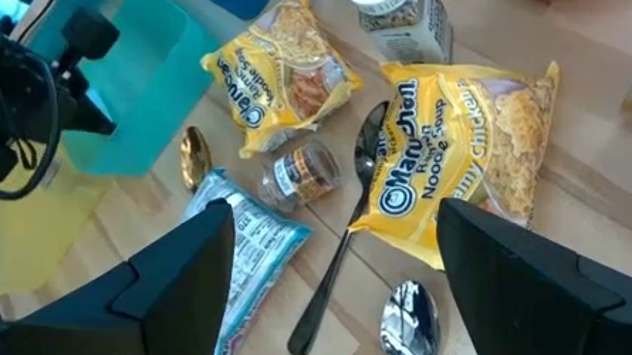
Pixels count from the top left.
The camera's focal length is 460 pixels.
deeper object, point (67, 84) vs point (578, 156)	point (67, 84)
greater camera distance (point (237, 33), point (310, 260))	point (237, 33)
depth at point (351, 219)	36.2 cm
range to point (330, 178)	35.7 cm
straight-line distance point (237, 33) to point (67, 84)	17.3 cm
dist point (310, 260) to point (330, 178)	6.9 cm
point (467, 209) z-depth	10.0 cm
